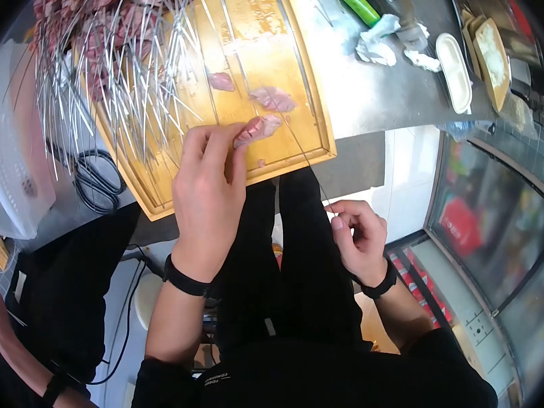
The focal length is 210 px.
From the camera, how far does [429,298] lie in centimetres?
119.1

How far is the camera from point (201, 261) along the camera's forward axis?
7.70 inches

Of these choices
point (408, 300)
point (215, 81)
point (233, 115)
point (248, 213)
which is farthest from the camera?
point (248, 213)

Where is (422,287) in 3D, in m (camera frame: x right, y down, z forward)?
(1.225, 0.676, 1.274)

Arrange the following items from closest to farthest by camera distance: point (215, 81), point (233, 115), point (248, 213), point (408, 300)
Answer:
point (215, 81)
point (233, 115)
point (408, 300)
point (248, 213)

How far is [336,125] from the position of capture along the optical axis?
24.6 cm

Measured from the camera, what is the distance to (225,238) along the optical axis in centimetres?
19.8

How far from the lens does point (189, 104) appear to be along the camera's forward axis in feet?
0.641

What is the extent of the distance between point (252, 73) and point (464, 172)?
1.591 m

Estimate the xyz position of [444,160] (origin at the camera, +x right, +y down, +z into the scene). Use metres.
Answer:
(1.283, -0.331, 1.136)

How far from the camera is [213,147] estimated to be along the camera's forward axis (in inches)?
6.77

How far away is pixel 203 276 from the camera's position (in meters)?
0.202

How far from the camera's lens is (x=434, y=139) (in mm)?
1113

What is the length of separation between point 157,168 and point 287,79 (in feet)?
0.604

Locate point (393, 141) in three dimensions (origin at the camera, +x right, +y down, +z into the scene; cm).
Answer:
(75.5, -39.5, 110.3)

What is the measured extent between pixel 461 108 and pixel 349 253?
0.340 m

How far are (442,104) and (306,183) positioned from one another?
0.514 metres

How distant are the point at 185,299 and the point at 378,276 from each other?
0.835ft

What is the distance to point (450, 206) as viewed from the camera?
120.8cm

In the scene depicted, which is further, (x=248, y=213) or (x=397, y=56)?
(x=248, y=213)

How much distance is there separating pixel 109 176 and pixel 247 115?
205 millimetres

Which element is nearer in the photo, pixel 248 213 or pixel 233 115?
pixel 233 115

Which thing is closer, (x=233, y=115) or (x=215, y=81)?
(x=215, y=81)
